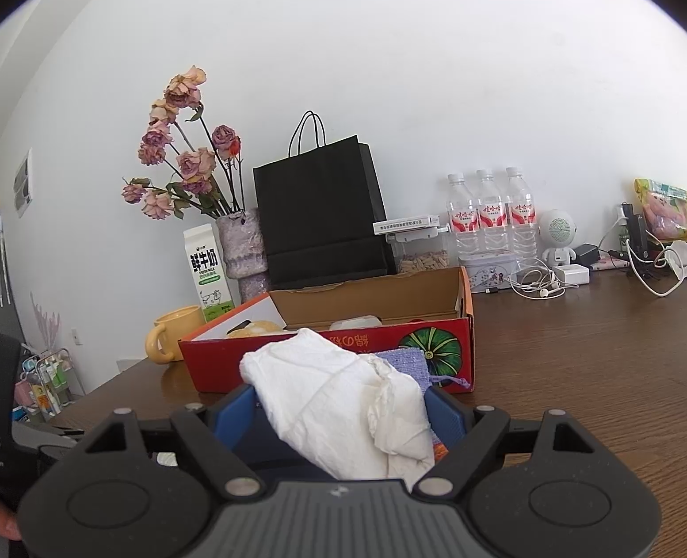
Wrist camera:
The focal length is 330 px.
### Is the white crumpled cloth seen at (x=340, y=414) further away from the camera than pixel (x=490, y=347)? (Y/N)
N.

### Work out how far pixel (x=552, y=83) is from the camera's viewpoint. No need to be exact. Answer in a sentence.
Along the camera's viewing axis, pixel (x=552, y=83) is 53 cm out.

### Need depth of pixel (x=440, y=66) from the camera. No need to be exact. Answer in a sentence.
From where the picture was taken, pixel (x=440, y=66) is about 60 cm away.

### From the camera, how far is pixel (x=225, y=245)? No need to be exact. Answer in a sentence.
In camera coordinates, pixel (x=225, y=245) has a depth of 71 cm.

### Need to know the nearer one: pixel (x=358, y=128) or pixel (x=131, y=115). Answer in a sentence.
The nearer to the camera, of pixel (x=358, y=128) and pixel (x=131, y=115), is pixel (x=358, y=128).

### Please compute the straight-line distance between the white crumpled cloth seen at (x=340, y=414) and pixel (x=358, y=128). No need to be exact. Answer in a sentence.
As the crow flies, the white crumpled cloth seen at (x=340, y=414) to pixel (x=358, y=128) is 69 cm.

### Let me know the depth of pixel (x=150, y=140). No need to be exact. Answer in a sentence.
Relative to the camera, pixel (x=150, y=140) sits at a depth of 55 cm.

